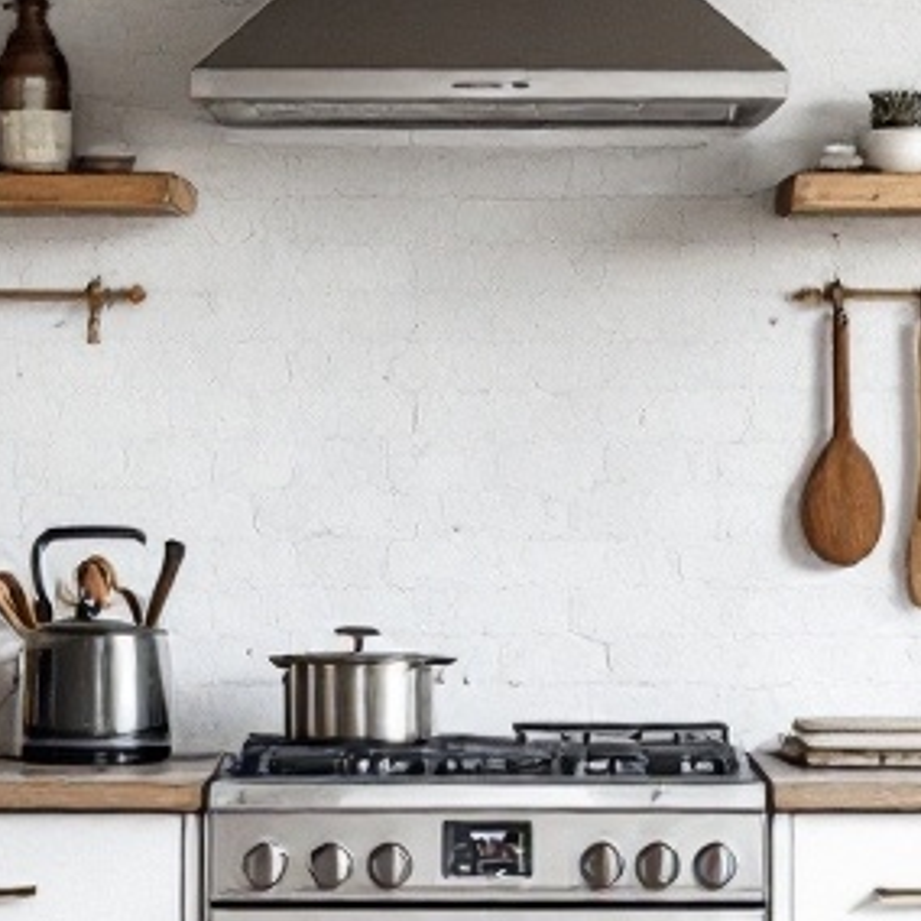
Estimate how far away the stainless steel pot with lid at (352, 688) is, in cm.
476.2
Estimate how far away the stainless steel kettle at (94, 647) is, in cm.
475.0
